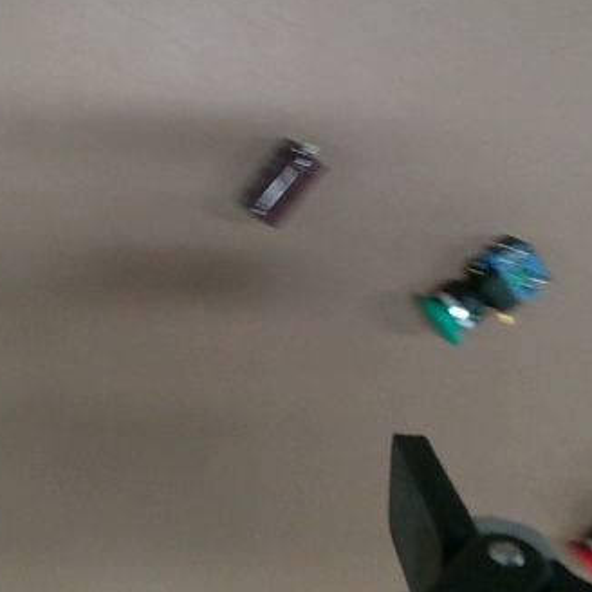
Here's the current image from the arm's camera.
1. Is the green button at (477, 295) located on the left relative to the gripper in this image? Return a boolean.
false
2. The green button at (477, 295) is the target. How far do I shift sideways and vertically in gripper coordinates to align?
right by 16.9 centimetres, down by 3.9 centimetres
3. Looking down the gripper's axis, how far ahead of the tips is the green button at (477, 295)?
28.5 centimetres
